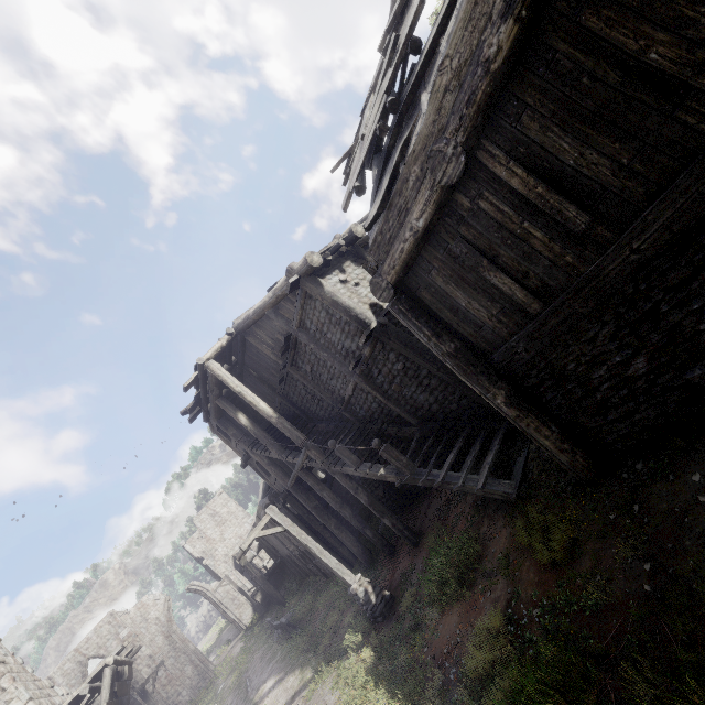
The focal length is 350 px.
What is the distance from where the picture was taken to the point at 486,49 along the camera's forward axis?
378 cm

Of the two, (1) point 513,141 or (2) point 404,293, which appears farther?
(2) point 404,293

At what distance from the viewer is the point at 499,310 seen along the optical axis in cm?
551

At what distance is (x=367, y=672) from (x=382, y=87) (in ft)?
43.7

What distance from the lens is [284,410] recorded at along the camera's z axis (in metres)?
17.5

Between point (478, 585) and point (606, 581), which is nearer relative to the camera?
point (606, 581)

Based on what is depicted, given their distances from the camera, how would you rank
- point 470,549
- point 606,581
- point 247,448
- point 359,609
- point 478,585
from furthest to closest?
point 247,448 > point 359,609 > point 470,549 > point 478,585 > point 606,581

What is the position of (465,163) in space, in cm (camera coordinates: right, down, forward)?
(146, -243, 454)

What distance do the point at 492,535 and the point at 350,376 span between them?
6356 millimetres

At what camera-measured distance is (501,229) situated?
15.7 ft

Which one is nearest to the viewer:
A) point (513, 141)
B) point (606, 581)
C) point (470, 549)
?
point (513, 141)

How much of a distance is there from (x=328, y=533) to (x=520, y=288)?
16.8 metres

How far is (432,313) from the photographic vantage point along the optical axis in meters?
6.36

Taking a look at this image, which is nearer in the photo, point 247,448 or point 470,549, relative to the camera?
point 470,549

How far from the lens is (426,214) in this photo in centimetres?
522

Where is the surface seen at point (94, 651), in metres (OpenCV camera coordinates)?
(-21.54, 24.94, 29.39)

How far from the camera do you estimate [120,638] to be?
30250 millimetres

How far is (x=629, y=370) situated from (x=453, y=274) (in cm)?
277

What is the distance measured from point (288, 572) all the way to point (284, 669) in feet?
51.9

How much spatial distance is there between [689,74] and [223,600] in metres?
43.4

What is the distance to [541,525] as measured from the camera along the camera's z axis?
6.45 meters

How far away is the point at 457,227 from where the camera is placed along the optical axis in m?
5.19

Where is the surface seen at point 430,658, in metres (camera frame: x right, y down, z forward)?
(1.57, 6.20, 7.15)
